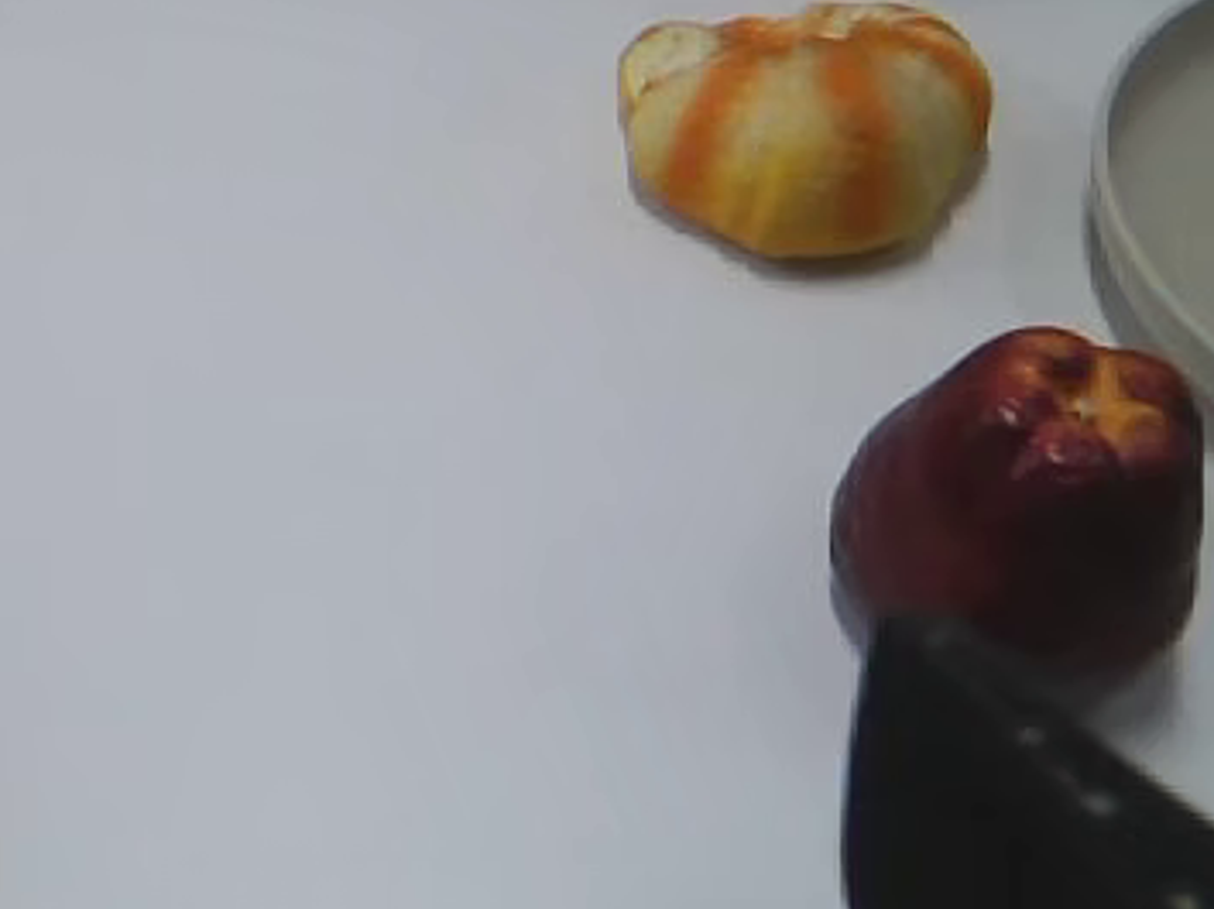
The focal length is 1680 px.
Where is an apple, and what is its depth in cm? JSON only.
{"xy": [1020, 505], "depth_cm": 32.8}
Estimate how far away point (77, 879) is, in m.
0.35
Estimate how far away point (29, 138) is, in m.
0.51
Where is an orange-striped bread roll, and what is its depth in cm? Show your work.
Location: (821, 135)
Edges: (625, 130), (985, 130)
Size in the image = 985 - 625 = 360 px
Physical size: about 9.5 cm
Depth = focal length * physical size / size in the image = 1680 * 9.5 / 360 = 44.3 cm
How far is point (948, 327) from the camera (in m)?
0.44
